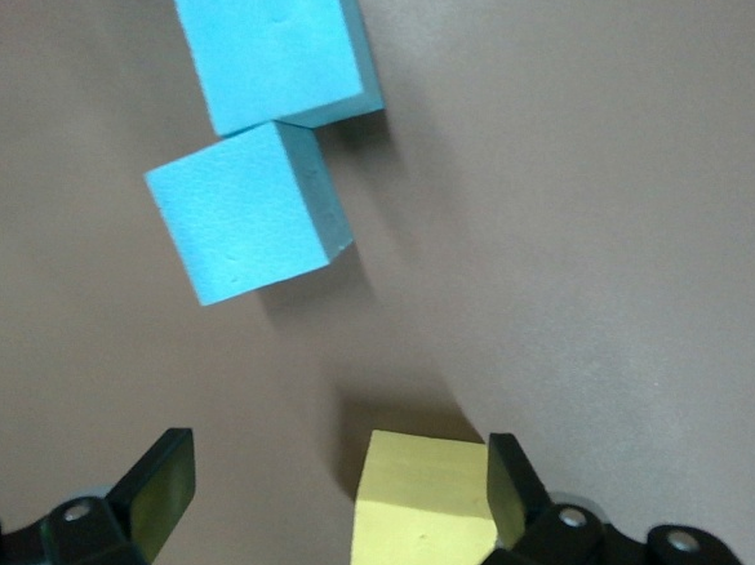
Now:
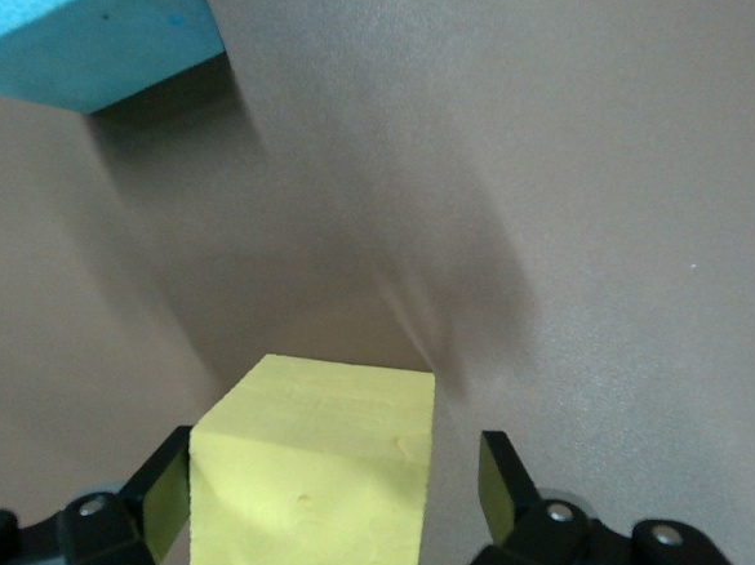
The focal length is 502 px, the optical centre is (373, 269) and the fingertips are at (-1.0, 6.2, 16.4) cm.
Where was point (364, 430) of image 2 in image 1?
[454, 495]
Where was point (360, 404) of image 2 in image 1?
[447, 474]
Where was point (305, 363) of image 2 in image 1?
[402, 437]
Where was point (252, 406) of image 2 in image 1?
[383, 478]
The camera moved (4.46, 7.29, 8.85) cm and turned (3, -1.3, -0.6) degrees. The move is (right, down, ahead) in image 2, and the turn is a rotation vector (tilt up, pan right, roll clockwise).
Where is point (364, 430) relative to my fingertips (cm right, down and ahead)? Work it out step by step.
Same point in image 1: (454, 495)
Lens distortion: small
Without the rotation = (454, 495) rotated by (-3, 1.3, 0.6) degrees = (465, 529)
Disparity in x = 465 − 364 = 101 px
Pixels from centre = 465 − 373 = 92 px
Depth = (focal length × move right − pixels from centre × move ahead) / disparity = (502 × 4.46 − 92 × 8.85) / 101 = (2238.92 − 814.2) / 101 = 1424.72 / 101 = 14.1 cm
Right of the camera = (x − centre x) × depth / focal length = (364 − 373) × 14.1 / 502 = -0.3 cm
Down from the camera = (y − centre y) × depth / focal length = (430 − 269) × 14.1 / 502 = 4.5 cm
From the fingertips = (right, down, depth) − fingertips = (-0.3, 4.5, 14.1) − (-1.0, 6.2, 16.4) = (0.7, -1.7, -2.3) cm
Would closing now pinch that exact spot? no
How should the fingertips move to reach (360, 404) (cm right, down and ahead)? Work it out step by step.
Same point in image 1: (447, 474)
Lens distortion: small
Without the rotation = (447, 474) rotated by (-3, 1.3, 0.6) degrees = (458, 507)
Disparity in y = 507 − 404 = 103 px
Pixels from centre = 507 − 269 = 238 px
Depth = (focal length × move down − pixels from centre × move ahead) / disparity = (502 × 7.29 − 238 × 8.85) / 103 = (3659.58 − 2106.3) / 103 = 1553.28 / 103 = 15.1 cm
Right of the camera = (x − centre x) × depth / focal length = (360 − 373) × 15.1 / 502 = -0.4 cm
Down from the camera = (y − centre y) × depth / focal length = (404 − 269) × 15.1 / 502 = 4.1 cm
From the fingertips = (right, down, depth) − fingertips = (-0.4, 4.1, 15.1) − (-1.0, 6.2, 16.4) = (0.6, -2.1, -1.3) cm
Would closing now pinch that exact spot? no
